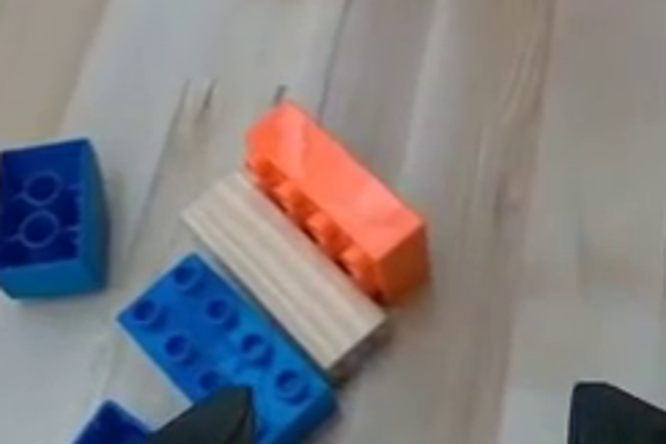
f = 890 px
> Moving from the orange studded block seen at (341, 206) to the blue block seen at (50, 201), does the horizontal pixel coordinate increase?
no
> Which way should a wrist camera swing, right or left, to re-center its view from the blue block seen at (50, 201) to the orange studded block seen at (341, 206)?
right
